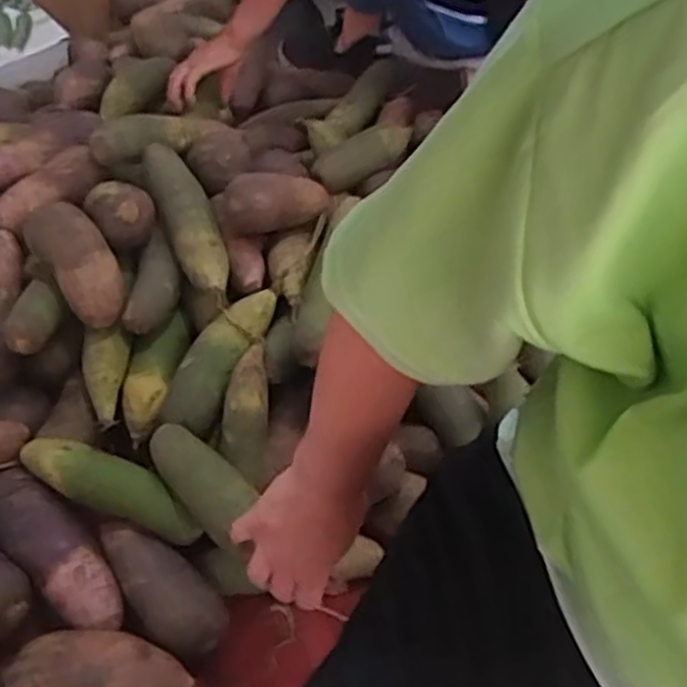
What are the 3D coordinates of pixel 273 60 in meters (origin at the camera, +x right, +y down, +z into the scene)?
(-0.140, -0.532, 1.502)

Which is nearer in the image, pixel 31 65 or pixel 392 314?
pixel 392 314

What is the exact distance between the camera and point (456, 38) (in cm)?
108.5

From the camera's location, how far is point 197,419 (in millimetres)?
793

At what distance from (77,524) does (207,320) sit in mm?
287

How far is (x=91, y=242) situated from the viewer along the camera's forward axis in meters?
0.81

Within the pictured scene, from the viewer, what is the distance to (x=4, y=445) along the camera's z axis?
759 mm

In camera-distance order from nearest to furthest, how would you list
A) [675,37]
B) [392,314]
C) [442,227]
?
[675,37], [442,227], [392,314]

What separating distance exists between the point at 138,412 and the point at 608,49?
67.3 cm

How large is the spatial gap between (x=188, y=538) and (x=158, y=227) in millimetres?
358

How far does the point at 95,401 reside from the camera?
0.81 meters

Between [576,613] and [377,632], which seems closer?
[576,613]

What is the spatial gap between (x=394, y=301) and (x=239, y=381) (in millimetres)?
463

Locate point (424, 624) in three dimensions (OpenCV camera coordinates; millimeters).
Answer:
(40, 143, 392)

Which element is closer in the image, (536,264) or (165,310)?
(536,264)

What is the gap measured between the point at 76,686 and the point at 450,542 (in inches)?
13.79

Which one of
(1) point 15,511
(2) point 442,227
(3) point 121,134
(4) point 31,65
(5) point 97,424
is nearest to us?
(2) point 442,227

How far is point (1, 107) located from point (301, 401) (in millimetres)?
684

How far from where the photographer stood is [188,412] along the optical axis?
79.1 centimetres

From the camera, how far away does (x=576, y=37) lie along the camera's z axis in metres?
0.24

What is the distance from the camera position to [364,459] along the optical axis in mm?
536

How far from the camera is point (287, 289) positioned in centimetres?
84.8

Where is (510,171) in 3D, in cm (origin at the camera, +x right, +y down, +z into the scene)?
(5.5, -5.7, 27.6)
